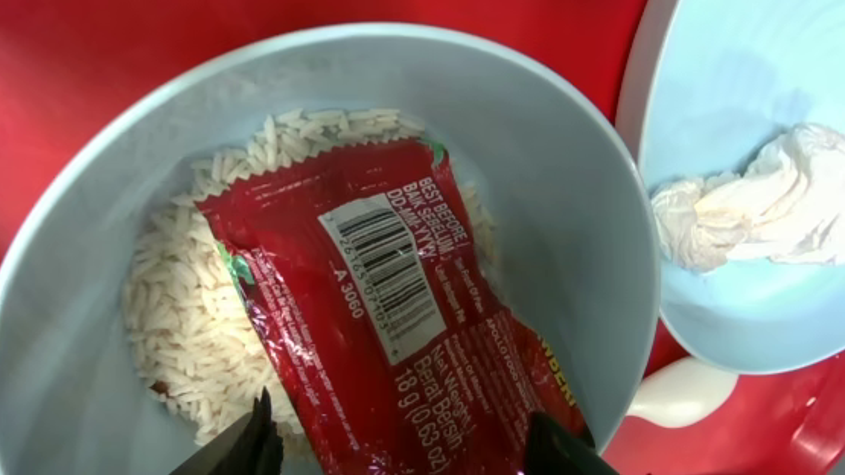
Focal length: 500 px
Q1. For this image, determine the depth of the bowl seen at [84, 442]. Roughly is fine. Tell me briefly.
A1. Approximately 0.09 meters.

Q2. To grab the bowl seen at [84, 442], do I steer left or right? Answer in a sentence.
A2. Pretty sure it's left.

